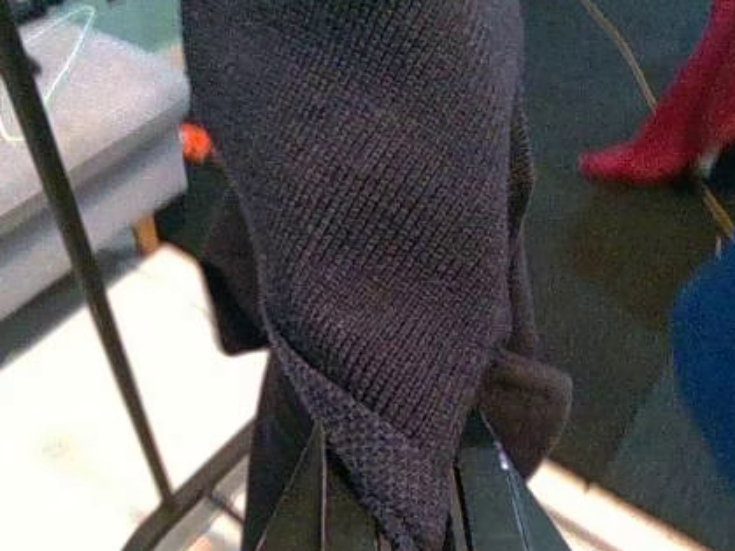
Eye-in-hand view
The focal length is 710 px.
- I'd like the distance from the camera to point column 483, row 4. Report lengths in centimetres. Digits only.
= 8.5
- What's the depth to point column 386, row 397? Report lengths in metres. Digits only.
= 0.080
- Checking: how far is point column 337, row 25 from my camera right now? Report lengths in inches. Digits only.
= 3.4
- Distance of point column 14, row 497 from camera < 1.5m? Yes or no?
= yes
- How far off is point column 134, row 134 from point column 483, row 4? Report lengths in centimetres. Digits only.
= 93.6
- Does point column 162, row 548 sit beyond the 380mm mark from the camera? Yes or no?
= yes
